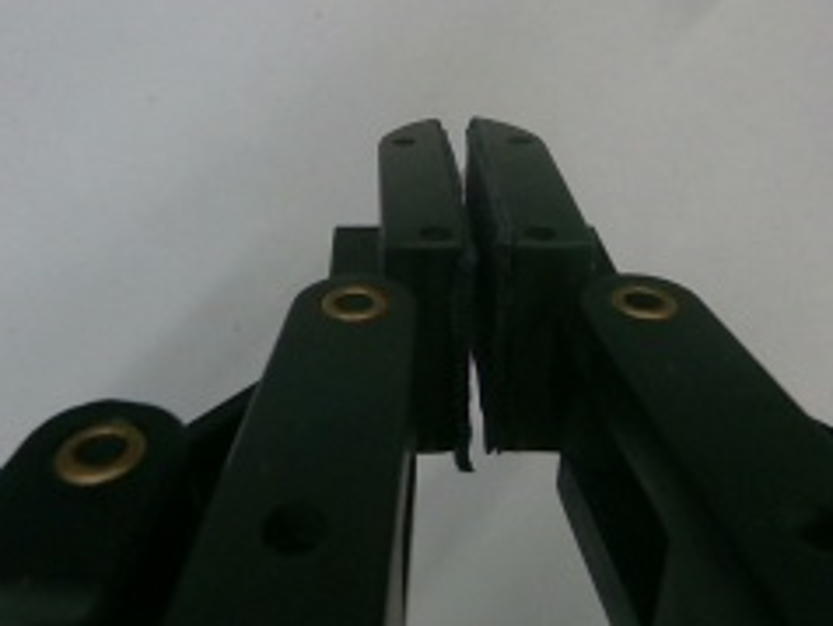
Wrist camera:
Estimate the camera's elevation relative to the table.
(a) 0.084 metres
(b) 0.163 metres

(b) 0.163 metres

